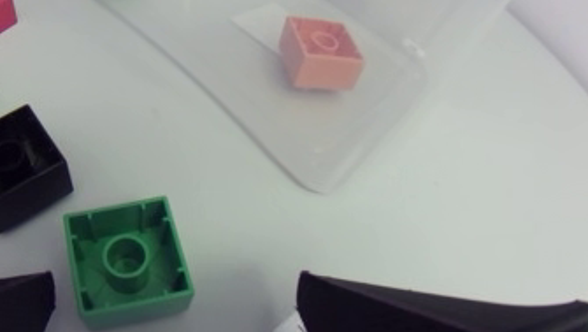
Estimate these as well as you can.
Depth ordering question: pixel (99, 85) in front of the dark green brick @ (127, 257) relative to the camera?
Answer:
no
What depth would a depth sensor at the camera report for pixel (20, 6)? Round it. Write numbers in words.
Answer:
seven inches
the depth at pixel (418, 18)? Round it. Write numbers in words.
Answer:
four inches
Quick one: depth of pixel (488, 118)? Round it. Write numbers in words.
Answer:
ten inches
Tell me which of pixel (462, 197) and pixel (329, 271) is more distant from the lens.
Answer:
pixel (462, 197)
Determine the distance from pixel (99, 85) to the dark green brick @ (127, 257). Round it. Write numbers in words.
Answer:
four inches
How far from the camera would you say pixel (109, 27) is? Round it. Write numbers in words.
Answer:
seven inches
